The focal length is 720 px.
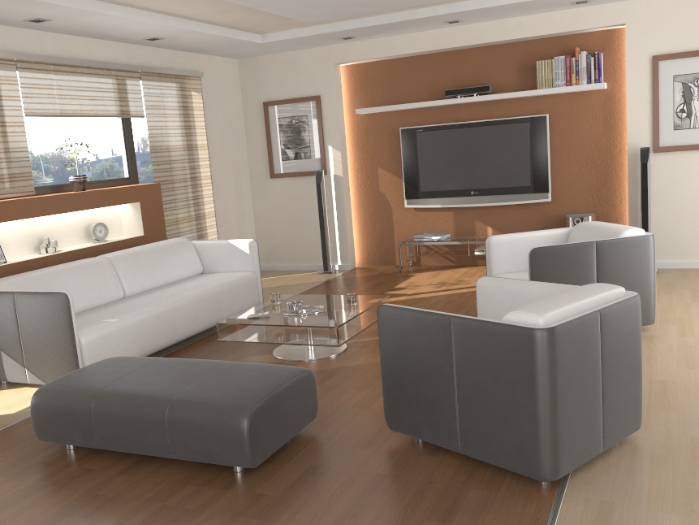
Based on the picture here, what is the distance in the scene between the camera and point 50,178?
20.3 ft

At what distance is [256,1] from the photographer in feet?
17.6

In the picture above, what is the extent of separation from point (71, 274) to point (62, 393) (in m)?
1.91

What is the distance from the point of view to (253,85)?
8413 millimetres

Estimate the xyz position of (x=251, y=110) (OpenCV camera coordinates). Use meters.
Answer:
(-1.16, -1.79, 8.49)

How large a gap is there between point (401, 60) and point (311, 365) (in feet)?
14.4

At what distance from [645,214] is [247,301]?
3.76 m

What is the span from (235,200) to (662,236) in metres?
4.58

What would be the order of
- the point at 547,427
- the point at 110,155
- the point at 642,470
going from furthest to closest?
1. the point at 110,155
2. the point at 642,470
3. the point at 547,427

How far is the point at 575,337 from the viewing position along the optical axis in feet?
9.14

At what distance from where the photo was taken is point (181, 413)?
3.16 metres

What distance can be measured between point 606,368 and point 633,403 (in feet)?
1.00

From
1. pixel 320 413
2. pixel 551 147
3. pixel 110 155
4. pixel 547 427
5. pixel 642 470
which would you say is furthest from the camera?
pixel 551 147

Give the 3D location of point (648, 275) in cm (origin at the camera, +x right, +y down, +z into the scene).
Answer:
(198, 9, 479)

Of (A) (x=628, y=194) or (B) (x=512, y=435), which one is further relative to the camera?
(A) (x=628, y=194)

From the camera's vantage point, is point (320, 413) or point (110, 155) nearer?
point (320, 413)

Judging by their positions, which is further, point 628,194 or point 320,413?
point 628,194

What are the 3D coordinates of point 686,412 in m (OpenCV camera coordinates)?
(1.62, 0.72, 3.47)

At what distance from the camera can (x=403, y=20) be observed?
6763mm

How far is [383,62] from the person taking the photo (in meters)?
8.00

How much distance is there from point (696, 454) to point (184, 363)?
242 cm

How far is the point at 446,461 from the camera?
3.14 meters

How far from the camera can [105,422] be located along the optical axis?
11.0ft
